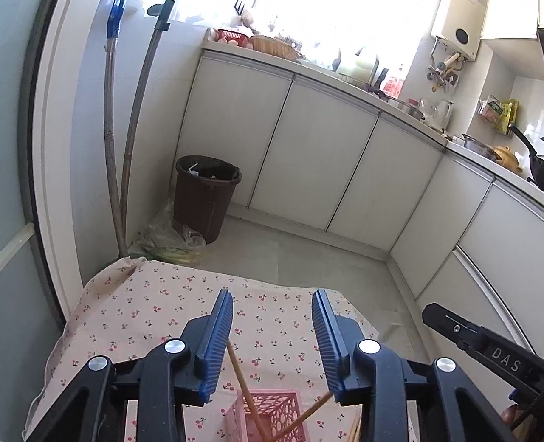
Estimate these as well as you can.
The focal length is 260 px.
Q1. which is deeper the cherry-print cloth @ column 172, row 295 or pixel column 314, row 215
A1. Pixel column 314, row 215, by depth.

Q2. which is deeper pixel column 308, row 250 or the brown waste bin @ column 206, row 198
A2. Pixel column 308, row 250, by depth.

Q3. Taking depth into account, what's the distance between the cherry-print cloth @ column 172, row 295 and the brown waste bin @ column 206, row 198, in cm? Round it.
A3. It's about 52 centimetres.

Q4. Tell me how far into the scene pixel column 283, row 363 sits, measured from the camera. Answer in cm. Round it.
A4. Estimated at 40 centimetres.

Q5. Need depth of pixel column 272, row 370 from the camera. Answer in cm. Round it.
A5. Looks like 38 centimetres.

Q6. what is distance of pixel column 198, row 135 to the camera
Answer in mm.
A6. Close to 1083 millimetres.

